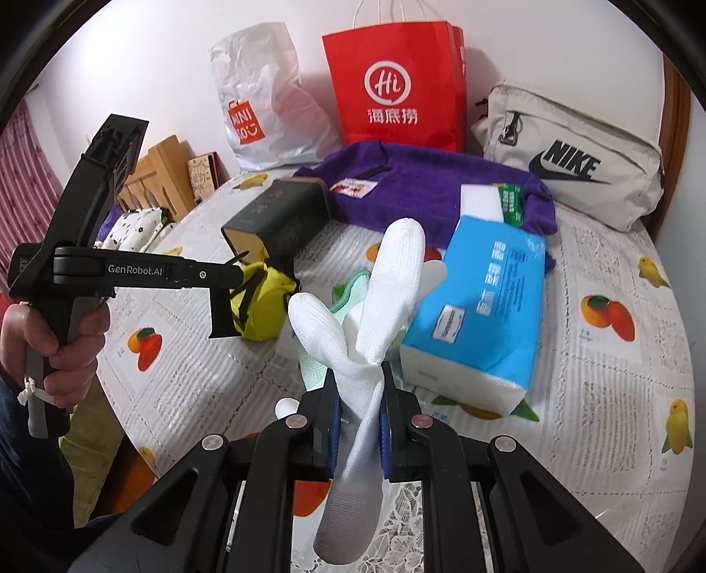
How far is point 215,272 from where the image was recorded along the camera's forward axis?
175mm

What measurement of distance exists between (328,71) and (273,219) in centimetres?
47.0

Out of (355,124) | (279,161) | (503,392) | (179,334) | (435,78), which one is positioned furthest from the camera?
(279,161)

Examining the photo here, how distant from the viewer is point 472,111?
16.18 inches

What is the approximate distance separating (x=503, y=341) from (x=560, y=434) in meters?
0.101

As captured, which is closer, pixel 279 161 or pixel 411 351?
pixel 411 351

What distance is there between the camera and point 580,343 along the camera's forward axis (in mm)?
188

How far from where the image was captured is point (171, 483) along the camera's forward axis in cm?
4.4

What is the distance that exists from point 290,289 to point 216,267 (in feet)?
0.270

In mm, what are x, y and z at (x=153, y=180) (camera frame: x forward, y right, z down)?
(845, -892, -520)

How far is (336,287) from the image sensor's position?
27.8 centimetres

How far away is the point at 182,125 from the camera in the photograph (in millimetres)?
685

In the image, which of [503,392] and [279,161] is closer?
[503,392]

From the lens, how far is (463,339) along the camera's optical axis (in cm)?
15.5

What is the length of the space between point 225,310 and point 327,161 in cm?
33.4

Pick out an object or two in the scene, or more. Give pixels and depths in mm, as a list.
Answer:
- yellow pouch (264, 308): 236 mm
- Nike bag (573, 163): 271 mm
- white glove (388, 286): 108 mm
- red bag (397, 87): 349 mm
- Miniso bag (260, 110): 384 mm

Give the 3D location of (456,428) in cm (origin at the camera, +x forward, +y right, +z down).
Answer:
(17.0, 6.9, 9.2)

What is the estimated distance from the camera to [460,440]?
72 millimetres
